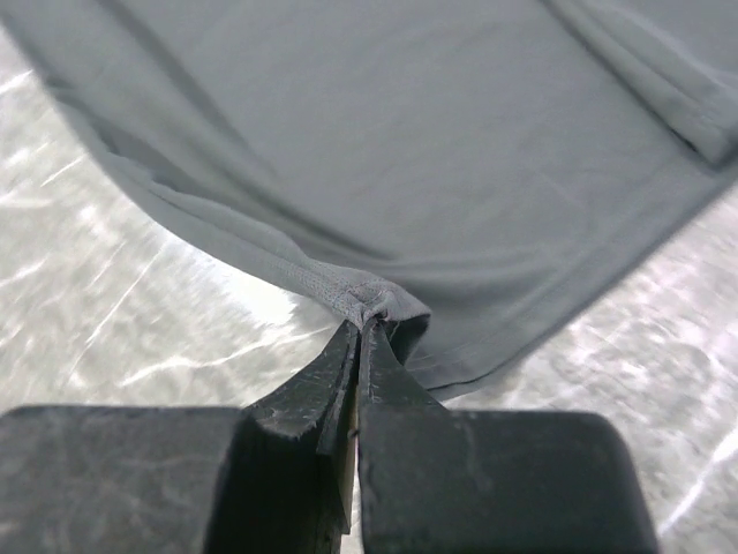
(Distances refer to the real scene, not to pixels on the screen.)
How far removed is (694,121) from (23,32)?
1.319 ft

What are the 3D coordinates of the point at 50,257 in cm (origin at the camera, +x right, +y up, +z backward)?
(-20.5, 1.0, -28.0)

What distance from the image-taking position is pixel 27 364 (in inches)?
10.88

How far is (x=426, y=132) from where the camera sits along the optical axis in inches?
9.54

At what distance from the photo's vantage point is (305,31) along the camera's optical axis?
0.261 metres

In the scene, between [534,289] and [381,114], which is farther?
[381,114]

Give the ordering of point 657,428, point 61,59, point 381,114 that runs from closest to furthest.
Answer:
1. point 657,428
2. point 381,114
3. point 61,59

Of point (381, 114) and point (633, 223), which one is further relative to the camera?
point (381, 114)

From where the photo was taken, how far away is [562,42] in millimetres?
233

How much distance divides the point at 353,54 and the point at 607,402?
0.740 feet

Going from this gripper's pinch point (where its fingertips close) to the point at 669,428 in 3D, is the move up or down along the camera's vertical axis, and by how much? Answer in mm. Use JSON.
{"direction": "down", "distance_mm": 53}

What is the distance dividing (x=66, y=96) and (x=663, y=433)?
39.0cm

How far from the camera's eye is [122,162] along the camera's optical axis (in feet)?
0.884

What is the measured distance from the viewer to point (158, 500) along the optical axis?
0.098 feet

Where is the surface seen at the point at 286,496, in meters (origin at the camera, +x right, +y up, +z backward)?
(-0.010, -0.025, -0.050)

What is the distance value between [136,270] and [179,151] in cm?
7.5

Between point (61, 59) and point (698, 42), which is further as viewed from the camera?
point (61, 59)

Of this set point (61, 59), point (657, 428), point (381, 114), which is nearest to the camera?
point (657, 428)

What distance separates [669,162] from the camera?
0.718 feet

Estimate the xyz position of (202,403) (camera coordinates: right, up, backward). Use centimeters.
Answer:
(-9.8, -7.2, -25.3)

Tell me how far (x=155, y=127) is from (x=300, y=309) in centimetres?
14.5

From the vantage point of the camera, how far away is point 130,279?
0.268m

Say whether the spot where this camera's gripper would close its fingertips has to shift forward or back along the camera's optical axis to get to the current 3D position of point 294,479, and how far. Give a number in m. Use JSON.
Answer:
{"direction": "back", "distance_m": 0.099}

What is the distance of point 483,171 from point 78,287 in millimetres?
248

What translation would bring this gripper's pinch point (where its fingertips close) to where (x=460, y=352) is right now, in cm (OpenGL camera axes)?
(4.6, -2.0, -7.6)

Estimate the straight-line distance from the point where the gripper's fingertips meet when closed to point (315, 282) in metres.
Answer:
0.025

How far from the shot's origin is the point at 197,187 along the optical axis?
0.262 meters
